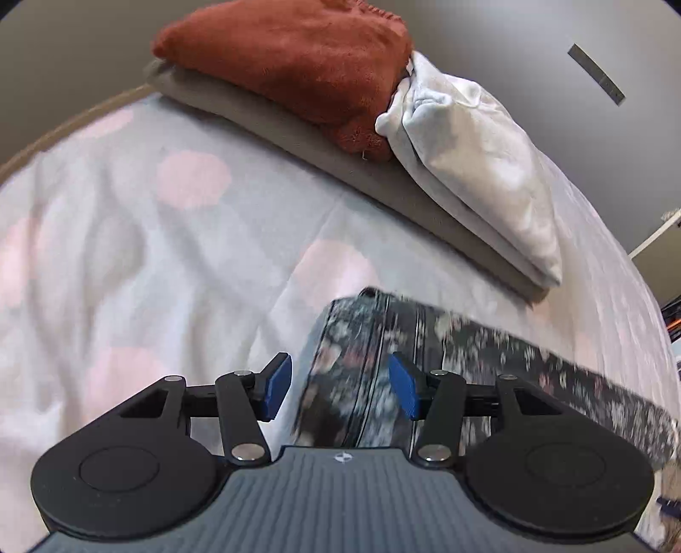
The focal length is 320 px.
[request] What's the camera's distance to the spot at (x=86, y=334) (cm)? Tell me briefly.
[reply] Around 14.5 centimeters.
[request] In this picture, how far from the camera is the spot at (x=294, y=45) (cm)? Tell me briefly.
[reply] Maybe 22.4 centimeters.
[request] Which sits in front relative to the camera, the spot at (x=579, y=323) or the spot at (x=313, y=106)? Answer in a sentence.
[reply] The spot at (x=313, y=106) is in front.
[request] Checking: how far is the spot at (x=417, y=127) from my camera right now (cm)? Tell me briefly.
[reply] Roughly 23.1 centimeters from the viewpoint.
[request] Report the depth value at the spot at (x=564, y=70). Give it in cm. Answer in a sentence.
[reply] I'd estimate 108.6 centimeters.
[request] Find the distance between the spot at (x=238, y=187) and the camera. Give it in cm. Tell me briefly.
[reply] Maybe 25.0 centimeters.
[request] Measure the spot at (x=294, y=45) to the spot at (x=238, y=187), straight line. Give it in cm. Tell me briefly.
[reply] About 14.2 centimeters.
